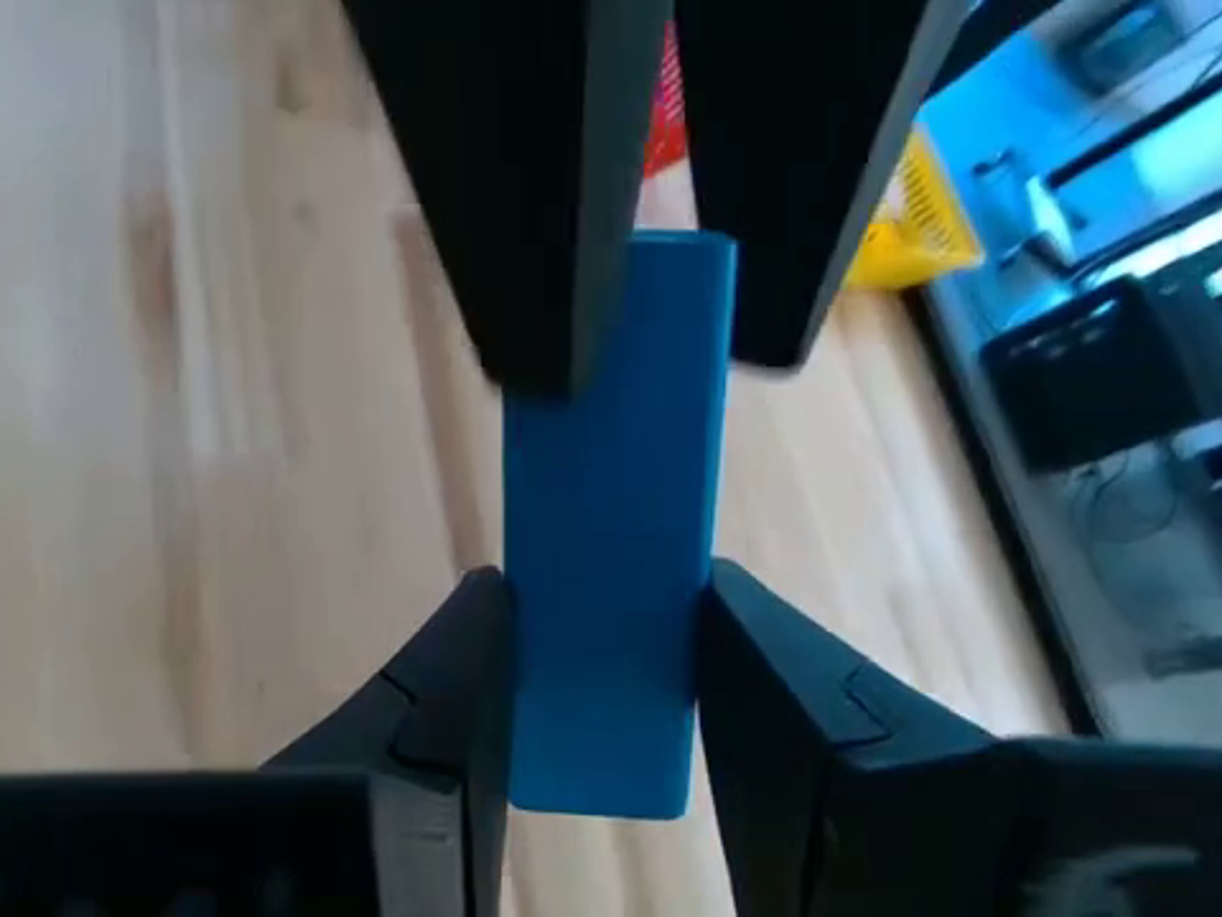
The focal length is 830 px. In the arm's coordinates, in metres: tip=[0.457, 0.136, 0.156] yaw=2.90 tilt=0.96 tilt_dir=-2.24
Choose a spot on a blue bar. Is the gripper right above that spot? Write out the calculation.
Blue bar: pixel (617, 520)
Where the gripper would land: (595, 602)
Error right in the picture ~ -0.009 m (as if seen from straight overhead; perspective puts the point's pixel right of the landing spot)
Error up in the picture ~ 0.004 m
Picture right, in the arm's axes = (cos(yaw), sin(yaw)) = (cos(2.90), sin(2.90)) = (-0.971, 0.239)
Picture up, in the arm's axes = (-sin(yaw), cos(yaw)) = (-0.239, -0.971)
Move = error right * picture right + error up * picture up = -0.009 * (-0.971, 0.239) + 0.004 * (-0.239, -0.971) = (0.008, -0.006) m
Target = tip + move = (0.457, 0.136) + (0.008, -0.006) = (0.465, 0.130) m
Length of the move = sqrt(0.008**2 + (-0.006)**2) = 0.010 m
Lined up (within 0.02 m)? 0.010 < 0.02, so yes
